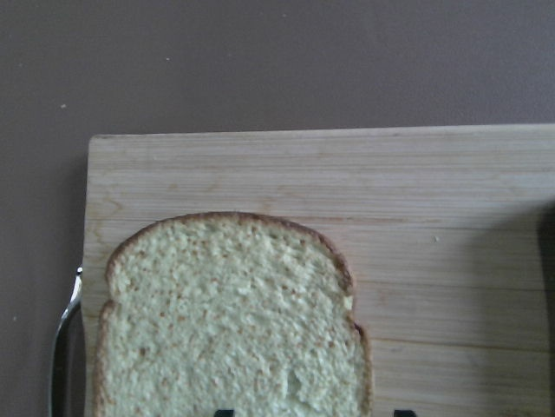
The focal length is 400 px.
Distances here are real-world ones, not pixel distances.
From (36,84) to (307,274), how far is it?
0.621ft

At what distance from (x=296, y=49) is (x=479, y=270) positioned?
0.131 m

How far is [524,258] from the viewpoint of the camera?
0.519 feet

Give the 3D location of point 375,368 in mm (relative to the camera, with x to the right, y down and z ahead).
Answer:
(40, 66, 165)

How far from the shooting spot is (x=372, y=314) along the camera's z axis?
0.167m

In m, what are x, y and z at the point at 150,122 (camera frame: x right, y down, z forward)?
(-0.067, -0.044, 0.210)

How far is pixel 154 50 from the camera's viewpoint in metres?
0.213

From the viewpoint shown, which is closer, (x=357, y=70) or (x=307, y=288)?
(x=307, y=288)

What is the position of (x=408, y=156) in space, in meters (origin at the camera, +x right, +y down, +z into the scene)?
(0.055, -0.021, 0.169)

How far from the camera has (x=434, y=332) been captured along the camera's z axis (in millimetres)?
162

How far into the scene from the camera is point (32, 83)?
0.226 m

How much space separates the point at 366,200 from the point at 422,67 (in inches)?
2.72

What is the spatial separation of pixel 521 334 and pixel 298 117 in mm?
132

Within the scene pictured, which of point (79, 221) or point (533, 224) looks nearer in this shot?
point (533, 224)

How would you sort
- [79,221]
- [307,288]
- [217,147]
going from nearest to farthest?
1. [307,288]
2. [217,147]
3. [79,221]

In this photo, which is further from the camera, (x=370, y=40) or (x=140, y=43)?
(x=140, y=43)

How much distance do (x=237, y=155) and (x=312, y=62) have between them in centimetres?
5.9

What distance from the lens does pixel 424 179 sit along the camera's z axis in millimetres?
167

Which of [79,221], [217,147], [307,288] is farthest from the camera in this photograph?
[79,221]

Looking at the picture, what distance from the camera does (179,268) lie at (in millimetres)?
165

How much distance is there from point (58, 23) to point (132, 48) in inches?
1.98

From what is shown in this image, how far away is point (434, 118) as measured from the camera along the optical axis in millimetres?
181

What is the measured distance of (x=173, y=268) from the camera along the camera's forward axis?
165mm
